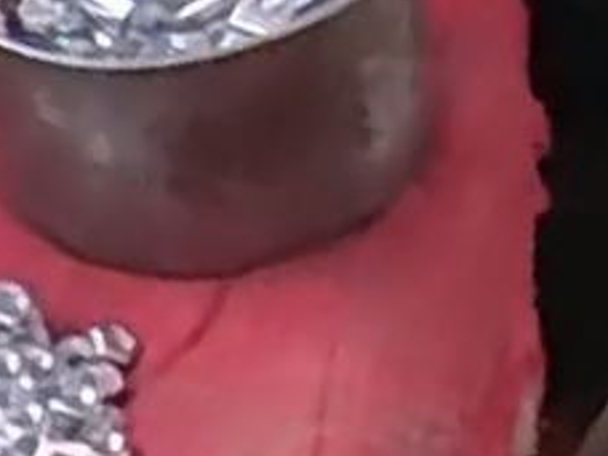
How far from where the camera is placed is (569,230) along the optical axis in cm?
90.4

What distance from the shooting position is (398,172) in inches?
20.03

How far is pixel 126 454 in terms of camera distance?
1.470ft

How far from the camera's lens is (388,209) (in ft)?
1.670

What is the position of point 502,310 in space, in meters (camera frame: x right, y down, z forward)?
(0.056, 0.023, 0.507)

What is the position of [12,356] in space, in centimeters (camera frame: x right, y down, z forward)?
(-7.5, 3.3, 47.0)

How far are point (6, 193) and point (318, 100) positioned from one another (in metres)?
0.100

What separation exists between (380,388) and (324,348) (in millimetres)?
20

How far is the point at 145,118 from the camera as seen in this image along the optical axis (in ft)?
1.528

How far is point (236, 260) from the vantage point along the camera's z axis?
20.13 inches

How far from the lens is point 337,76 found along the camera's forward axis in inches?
18.96

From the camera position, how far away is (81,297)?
1.645 feet

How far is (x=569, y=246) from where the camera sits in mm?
907

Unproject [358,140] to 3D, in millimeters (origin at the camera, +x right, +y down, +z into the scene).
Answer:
(15, -24, 499)
